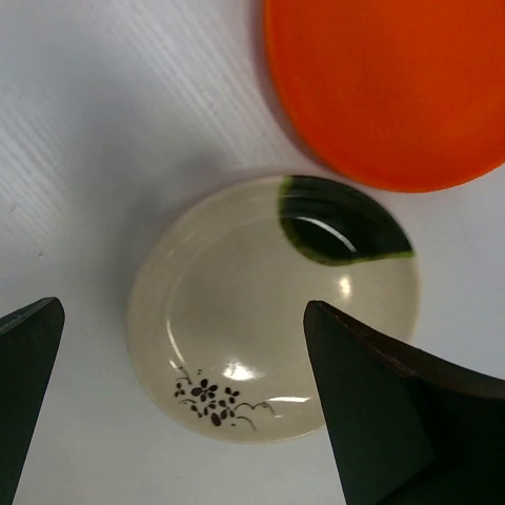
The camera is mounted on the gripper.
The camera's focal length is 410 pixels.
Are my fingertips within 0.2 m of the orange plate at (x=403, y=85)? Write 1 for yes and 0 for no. 1
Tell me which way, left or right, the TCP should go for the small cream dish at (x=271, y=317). right
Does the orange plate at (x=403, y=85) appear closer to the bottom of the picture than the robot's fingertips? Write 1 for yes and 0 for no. 0
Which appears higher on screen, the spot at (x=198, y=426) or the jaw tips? the jaw tips
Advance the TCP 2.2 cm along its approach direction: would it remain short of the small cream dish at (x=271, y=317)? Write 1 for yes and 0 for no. 1
